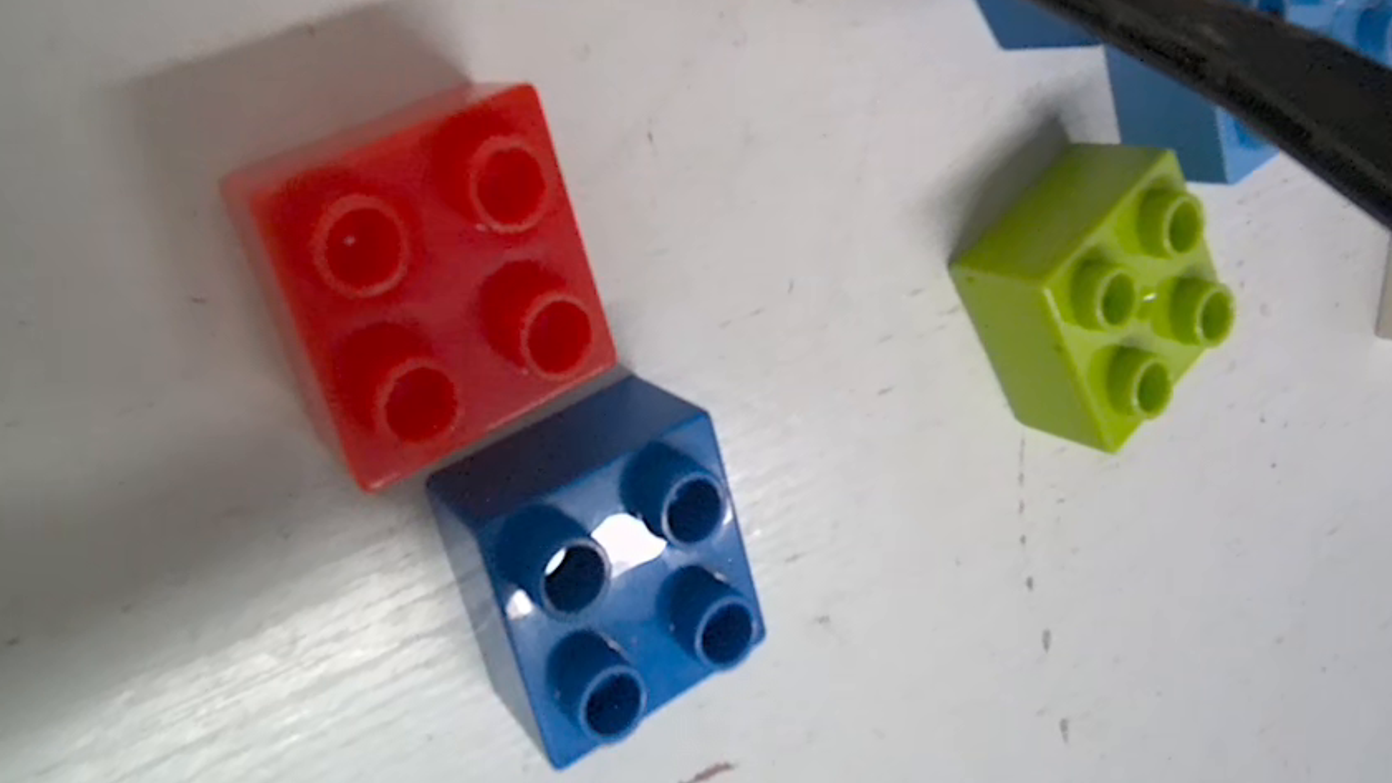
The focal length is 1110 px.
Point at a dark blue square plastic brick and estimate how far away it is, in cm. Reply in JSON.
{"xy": [588, 518], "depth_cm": 12.5}
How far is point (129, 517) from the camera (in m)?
0.120
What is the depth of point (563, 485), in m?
0.124
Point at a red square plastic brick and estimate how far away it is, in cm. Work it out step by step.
Pixel: (411, 229)
Edge pixels: (370, 122), (497, 432)
Span in the image = √((497 − 370)² + (432 − 122)²) = 335 px
Actual span ≈ 3.2 cm
Distance from the camera = focal length × actual span / span in the image = 1110 × 3.2 / 335 = 10.6 cm
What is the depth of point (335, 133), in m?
0.123
